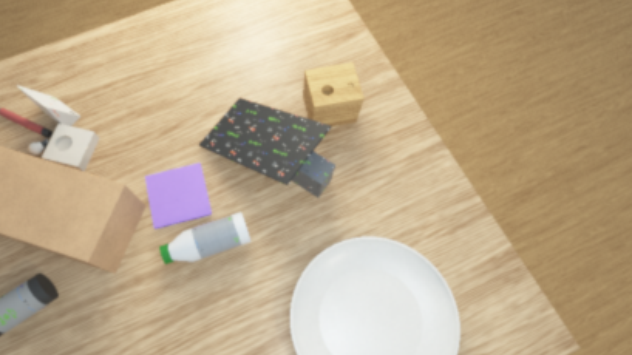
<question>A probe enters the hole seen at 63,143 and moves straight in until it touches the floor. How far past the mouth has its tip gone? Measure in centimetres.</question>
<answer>1.0</answer>
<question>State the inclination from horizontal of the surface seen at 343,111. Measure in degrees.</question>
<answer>90</answer>
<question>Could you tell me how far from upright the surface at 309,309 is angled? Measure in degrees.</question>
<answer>68</answer>
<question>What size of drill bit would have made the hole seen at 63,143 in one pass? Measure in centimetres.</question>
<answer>3.1</answer>
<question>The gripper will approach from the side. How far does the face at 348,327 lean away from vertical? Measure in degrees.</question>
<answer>90</answer>
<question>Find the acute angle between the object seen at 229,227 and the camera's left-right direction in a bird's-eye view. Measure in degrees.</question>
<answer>21</answer>
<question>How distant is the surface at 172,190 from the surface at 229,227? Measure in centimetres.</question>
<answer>13.7</answer>
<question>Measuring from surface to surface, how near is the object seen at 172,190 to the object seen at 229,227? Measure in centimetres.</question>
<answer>2.6</answer>
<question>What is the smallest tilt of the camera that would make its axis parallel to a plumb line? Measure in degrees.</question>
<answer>24</answer>
